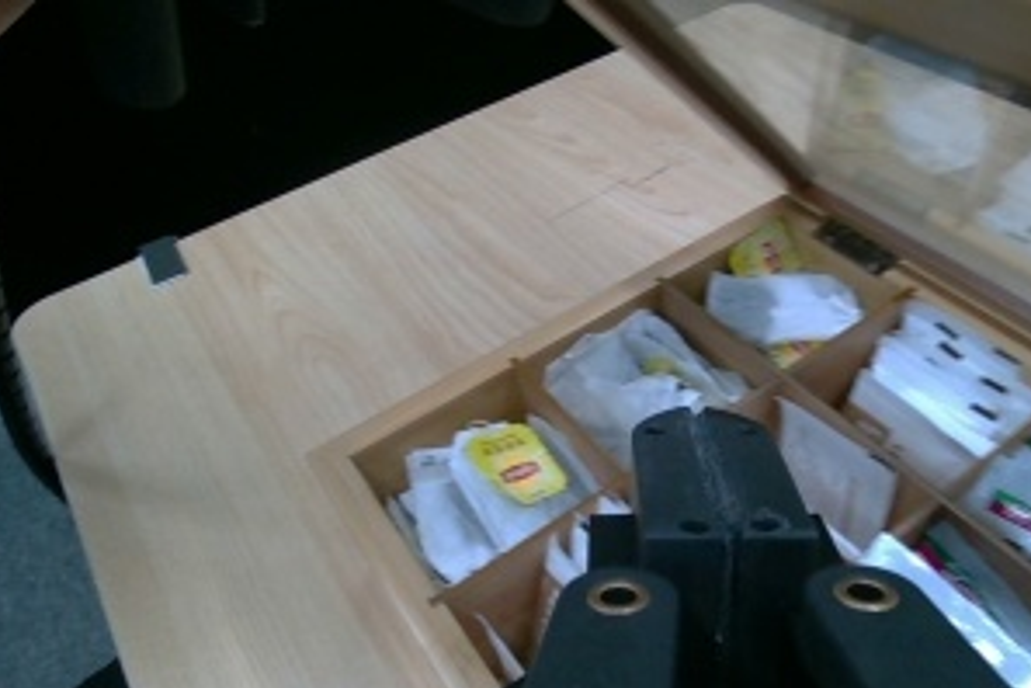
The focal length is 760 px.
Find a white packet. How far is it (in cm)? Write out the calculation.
Position in the image: (796, 304)
Edges: (709, 308), (858, 312)
Size in pixels = √((858 − 709)² + (312 − 308)²) = 149 px
Real size ≈ 5.9 cm
Depth = focal length × real size ÷ size in pixels = 760 × 5.9 ÷ 149 = 30.1 cm
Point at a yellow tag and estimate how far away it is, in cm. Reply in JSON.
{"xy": [512, 460], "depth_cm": 26.6}
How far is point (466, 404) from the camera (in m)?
0.28
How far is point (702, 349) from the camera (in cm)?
30.0
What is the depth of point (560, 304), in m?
0.41
